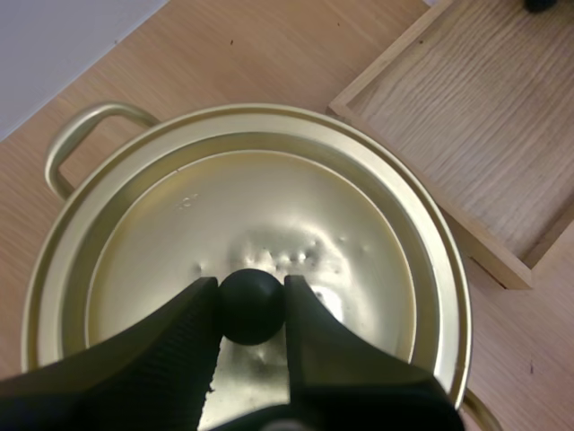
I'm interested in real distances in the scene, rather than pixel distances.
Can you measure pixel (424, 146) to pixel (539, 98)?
They're about 8.9 cm apart.
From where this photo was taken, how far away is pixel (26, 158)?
Around 22.9 cm.
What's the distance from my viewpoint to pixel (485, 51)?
Estimated at 23.9 cm.
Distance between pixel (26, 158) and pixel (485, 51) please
It's about 32.0 cm.
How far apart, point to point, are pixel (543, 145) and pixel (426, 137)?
Roughly 7.8 cm in a straight line.
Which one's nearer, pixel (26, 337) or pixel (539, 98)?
Closer: pixel (26, 337)
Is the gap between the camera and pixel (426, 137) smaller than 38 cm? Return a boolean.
true
